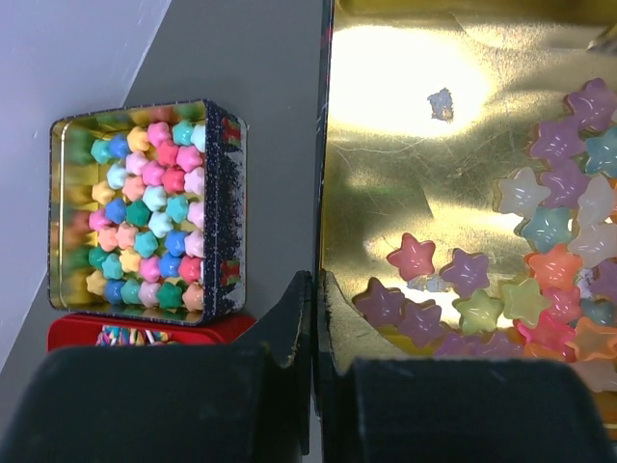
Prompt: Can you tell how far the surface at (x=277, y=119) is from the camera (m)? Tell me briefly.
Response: Maybe 0.313 m.

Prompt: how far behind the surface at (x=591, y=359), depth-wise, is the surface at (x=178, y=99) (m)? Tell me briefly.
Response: That's about 0.184 m.

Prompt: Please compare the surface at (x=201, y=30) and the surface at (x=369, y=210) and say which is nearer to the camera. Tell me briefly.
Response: The surface at (x=369, y=210) is the nearer one.

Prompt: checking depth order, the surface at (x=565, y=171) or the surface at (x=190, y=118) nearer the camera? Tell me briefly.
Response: The surface at (x=565, y=171), it seems.

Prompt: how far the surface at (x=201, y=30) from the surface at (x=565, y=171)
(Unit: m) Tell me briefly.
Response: Roughly 0.319 m in a straight line.

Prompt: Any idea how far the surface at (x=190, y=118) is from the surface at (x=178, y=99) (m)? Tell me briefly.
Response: They're about 0.043 m apart.

